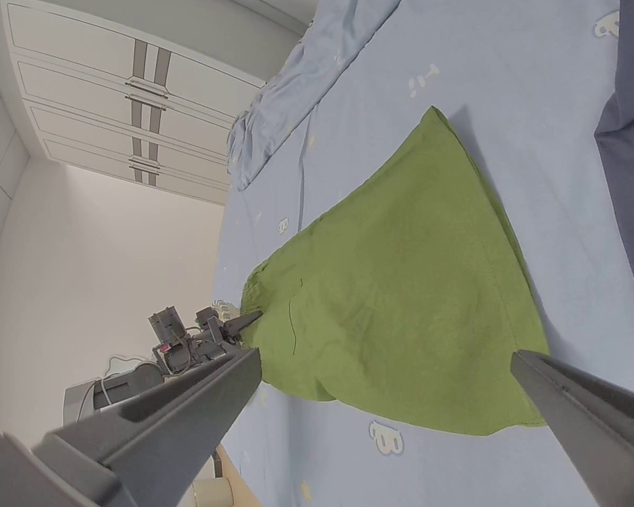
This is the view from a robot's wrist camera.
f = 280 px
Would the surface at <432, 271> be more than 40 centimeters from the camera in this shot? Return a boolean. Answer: False
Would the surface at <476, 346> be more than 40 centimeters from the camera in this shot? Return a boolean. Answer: False
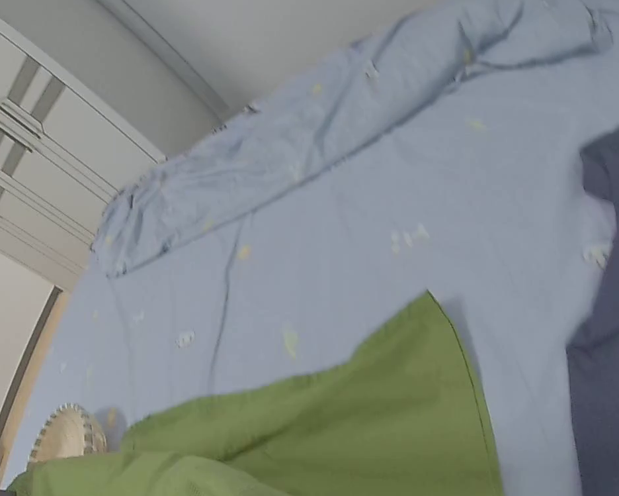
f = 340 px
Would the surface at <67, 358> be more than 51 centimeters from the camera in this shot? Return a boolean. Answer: True
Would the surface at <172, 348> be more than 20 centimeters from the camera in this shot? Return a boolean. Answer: True
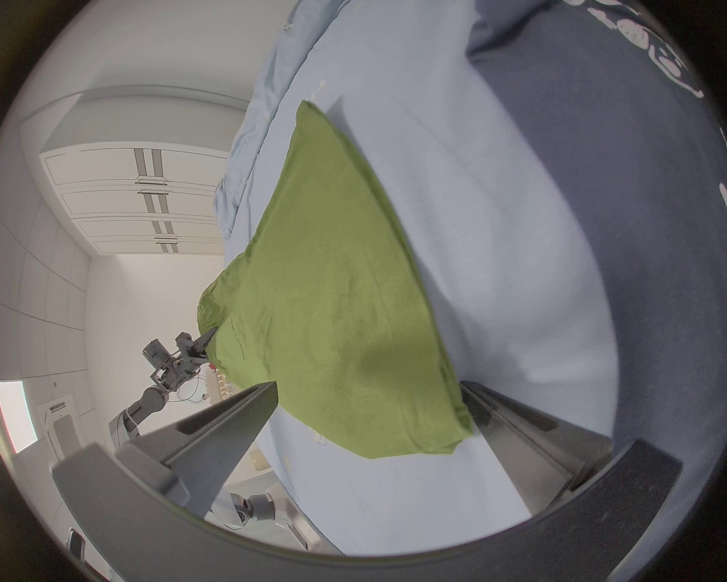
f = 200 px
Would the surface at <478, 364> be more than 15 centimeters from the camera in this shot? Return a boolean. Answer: False
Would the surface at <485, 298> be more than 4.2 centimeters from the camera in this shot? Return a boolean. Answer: True
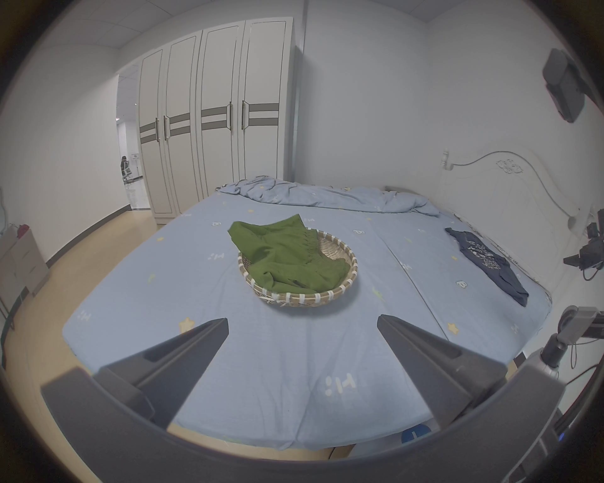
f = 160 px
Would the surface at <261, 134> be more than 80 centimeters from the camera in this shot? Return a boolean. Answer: True
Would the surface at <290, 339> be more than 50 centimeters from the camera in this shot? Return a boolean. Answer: False
